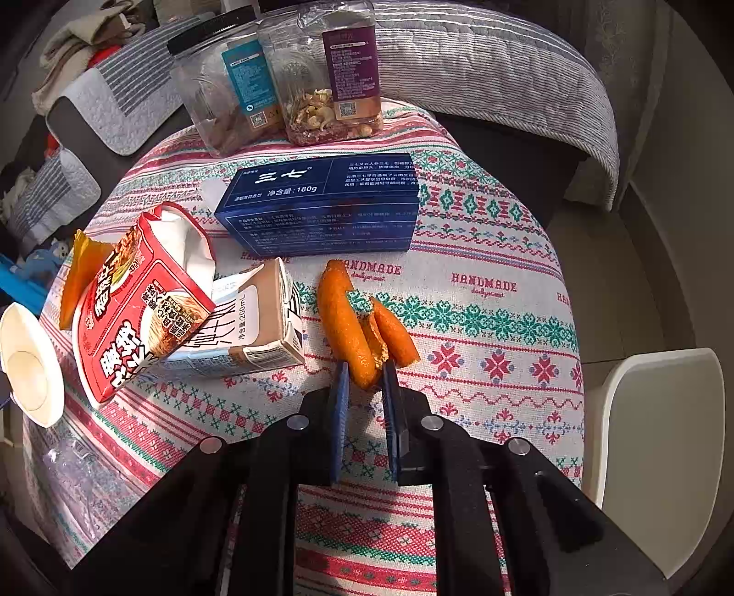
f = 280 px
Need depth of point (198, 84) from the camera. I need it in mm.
About 171 mm
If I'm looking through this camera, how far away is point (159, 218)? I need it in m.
About 0.116 m
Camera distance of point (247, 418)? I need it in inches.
About 5.4 in
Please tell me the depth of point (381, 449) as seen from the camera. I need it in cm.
About 12.4 cm
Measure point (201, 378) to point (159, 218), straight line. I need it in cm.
About 9.7 cm
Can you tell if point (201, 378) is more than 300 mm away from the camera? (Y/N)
N
